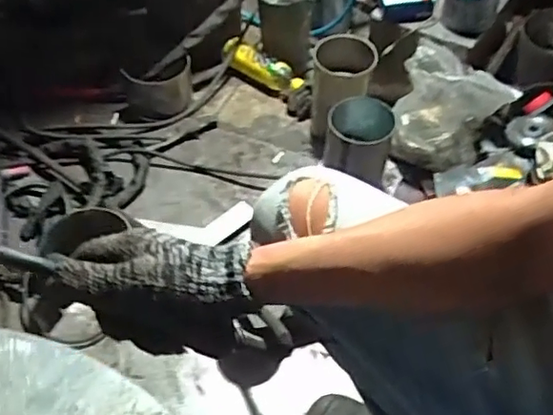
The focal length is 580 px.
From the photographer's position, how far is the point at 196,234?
1041 mm

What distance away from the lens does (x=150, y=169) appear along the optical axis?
1145mm

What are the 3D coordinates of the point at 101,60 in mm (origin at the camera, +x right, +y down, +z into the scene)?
(-421, -353, 1379)

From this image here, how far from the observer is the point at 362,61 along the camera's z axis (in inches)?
41.70

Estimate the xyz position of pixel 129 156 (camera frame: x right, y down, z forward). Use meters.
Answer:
(-0.298, -0.102, 1.163)

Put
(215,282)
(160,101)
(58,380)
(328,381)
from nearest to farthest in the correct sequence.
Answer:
(58,380) < (215,282) < (328,381) < (160,101)

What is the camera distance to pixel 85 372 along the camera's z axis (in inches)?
11.68

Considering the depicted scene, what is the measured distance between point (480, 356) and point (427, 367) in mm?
45

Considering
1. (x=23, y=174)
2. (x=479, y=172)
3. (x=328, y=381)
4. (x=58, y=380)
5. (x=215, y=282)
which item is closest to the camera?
(x=58, y=380)

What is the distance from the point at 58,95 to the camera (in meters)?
1.236

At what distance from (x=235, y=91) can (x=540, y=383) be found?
36.82 inches

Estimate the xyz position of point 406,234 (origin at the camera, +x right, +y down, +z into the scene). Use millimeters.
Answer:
(108, 22, 487)

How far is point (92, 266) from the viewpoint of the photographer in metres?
0.452

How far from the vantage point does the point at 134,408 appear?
0.934 feet

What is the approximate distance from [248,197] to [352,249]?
0.623 m

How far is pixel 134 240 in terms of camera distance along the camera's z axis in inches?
18.85

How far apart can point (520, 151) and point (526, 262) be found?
1.977ft

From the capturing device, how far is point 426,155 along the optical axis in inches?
42.94

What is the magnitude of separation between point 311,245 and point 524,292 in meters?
0.181

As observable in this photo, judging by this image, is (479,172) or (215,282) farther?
(479,172)

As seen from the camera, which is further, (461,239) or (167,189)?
(167,189)

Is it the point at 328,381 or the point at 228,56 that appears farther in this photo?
the point at 228,56

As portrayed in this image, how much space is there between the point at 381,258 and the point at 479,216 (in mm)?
85
